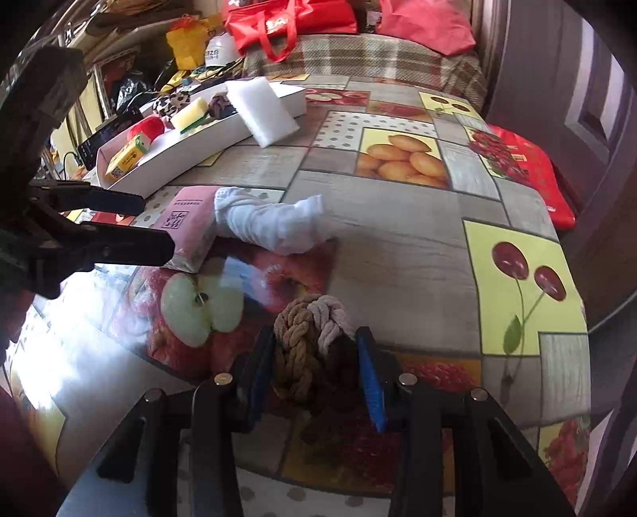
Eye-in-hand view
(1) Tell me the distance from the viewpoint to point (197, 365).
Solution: Depth: 0.126 metres.
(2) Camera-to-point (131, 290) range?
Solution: 0.157 metres, roughly.
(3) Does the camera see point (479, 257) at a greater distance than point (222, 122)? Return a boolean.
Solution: false
